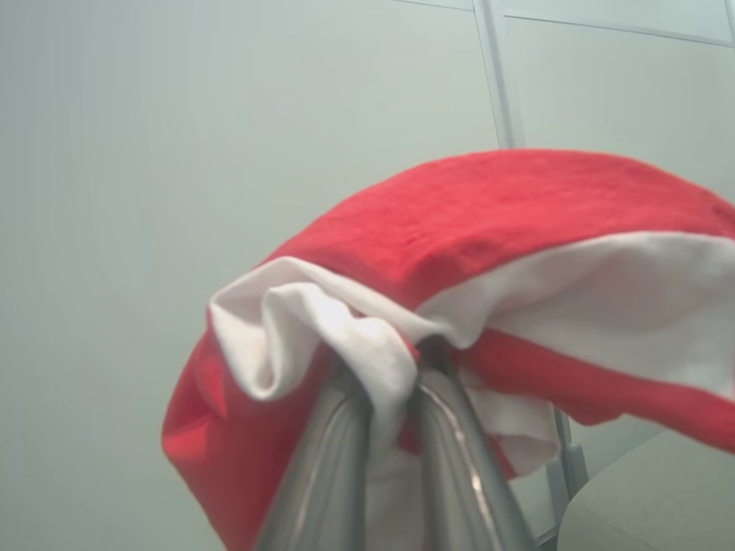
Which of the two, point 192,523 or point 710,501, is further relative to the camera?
point 192,523

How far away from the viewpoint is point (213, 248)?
1.941 ft

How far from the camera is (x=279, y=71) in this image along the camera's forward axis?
0.626 meters

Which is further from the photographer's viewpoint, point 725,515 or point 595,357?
point 725,515

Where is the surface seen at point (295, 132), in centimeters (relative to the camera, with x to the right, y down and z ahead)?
(-11.6, -23.1, 63.8)

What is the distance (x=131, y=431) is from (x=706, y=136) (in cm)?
158.3

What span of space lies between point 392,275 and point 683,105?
4.640 ft

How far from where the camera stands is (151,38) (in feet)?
1.822

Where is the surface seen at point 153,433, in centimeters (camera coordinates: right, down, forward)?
(-29.3, 21.7, 56.0)

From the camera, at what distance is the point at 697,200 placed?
2.98 inches

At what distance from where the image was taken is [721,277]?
68 mm

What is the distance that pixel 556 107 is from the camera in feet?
2.782

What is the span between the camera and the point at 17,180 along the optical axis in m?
0.503

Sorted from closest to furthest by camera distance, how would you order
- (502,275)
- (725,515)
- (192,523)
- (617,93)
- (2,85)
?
(502,275) < (725,515) < (2,85) < (192,523) < (617,93)

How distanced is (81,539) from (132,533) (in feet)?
0.196

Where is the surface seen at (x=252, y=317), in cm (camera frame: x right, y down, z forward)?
(-2.4, 0.9, 8.3)

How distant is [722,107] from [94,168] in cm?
162.2

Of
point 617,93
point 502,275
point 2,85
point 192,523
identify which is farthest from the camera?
point 617,93

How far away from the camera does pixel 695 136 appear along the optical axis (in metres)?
1.061

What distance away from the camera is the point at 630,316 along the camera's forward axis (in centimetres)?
7.4

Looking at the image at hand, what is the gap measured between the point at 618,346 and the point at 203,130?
24.77 inches

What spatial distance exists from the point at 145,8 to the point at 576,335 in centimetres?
71.3

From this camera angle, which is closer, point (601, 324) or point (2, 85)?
point (601, 324)
